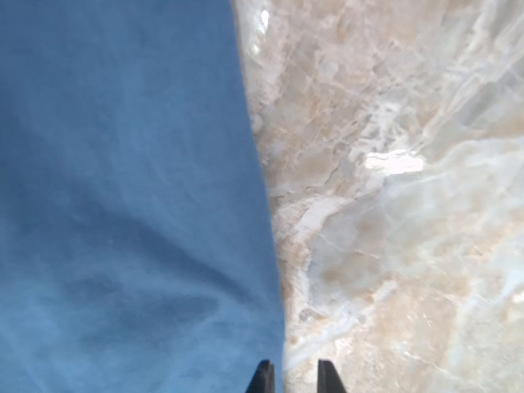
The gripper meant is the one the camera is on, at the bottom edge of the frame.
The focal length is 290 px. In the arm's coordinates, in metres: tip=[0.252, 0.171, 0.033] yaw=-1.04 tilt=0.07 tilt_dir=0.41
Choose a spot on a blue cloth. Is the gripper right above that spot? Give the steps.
Blue cloth: at (93, 316)
Where the gripper would land: (305, 320)
Offset right in the picture ≈ -0.078 m
Offset up in the picture ≈ 0.007 m
Picture right, in the arm's axes = (cos(yaw), sin(yaw)) = (cos(-1.04), sin(-1.04)) = (0.506, -0.862)
Picture up, in the arm's axes = (-sin(yaw), cos(yaw)) = (0.862, 0.506)
Move = offset right × picture right + offset up × picture up = -0.078 × (0.506, -0.862) + 0.007 × (0.862, 0.506) = (-0.033, 0.071) m
New position = tip + move = (0.252, 0.171) + (-0.033, 0.071) = (0.219, 0.242) m
Length of the move = √((-0.033)² + 0.071²) = 0.078 m
Lined up (within 0.02 m)? 0.078 ≥ 0.02, so no
